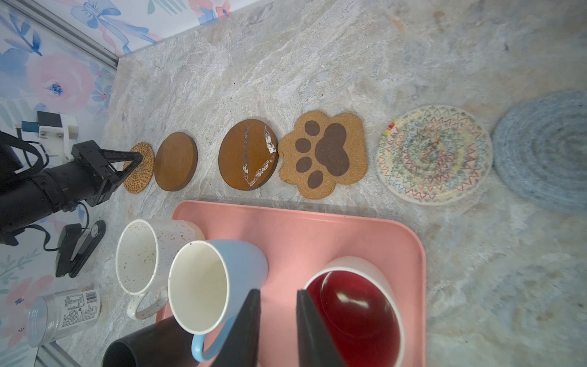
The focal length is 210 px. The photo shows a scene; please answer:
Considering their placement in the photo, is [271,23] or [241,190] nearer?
[241,190]

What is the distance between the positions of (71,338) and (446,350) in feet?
2.353

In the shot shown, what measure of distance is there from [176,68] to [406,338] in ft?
1.988

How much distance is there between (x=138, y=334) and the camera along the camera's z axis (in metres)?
0.269

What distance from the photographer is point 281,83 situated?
0.344 meters

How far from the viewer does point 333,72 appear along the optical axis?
0.306 m

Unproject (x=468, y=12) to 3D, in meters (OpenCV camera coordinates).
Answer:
(0.223, -0.188, 0.244)

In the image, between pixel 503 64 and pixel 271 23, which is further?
pixel 271 23

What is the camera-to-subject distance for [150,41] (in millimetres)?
538

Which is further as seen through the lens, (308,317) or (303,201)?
(303,201)

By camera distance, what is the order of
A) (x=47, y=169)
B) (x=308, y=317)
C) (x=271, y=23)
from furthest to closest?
(x=271, y=23)
(x=47, y=169)
(x=308, y=317)

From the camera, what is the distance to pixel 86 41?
56.5 centimetres

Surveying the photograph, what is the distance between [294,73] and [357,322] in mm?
334

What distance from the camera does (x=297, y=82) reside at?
33.2 centimetres

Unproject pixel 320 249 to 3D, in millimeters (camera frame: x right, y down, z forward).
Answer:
(52, 79, 267)

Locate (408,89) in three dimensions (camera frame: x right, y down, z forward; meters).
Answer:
(0.161, -0.110, 0.258)

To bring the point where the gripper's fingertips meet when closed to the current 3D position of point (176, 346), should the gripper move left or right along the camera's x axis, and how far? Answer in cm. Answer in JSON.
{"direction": "left", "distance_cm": 14.2}

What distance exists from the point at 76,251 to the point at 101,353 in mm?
215

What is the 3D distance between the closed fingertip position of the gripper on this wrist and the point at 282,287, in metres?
0.200

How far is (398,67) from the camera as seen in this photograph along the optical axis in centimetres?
26.8

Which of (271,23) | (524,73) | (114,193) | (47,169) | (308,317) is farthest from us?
(114,193)

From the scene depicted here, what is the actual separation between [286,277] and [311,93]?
0.833 feet

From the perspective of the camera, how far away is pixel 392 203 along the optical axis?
9.59 inches

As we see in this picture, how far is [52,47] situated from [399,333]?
880 millimetres

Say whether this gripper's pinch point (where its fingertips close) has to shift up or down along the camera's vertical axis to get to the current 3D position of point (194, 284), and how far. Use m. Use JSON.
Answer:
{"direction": "down", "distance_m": 0.061}

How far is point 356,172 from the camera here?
263mm

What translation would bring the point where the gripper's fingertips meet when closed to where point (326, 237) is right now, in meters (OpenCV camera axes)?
(0.058, 0.014, 0.171)
